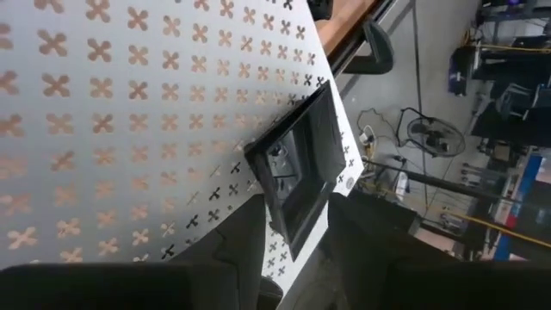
- For this image, determine the depth of the square black mini plate located at (296, 186).
- About 6.2 inches.
- For the log: distance between the surface at (300, 45) and the square black mini plate located at (296, 186)?
- About 3.0 inches.
- which is nearer, the surface at (352, 203) or the surface at (403, 104)
- The surface at (352, 203).
- Is the surface at (485, 135) or the surface at (114, 166) the nearer one?
- The surface at (114, 166).
- Need depth of the surface at (498, 34) from the camera.
- About 149.2 inches.
- Looking from the camera, how much further away is the surface at (366, 71) than the surface at (300, 45)?
- About 12.5 inches.
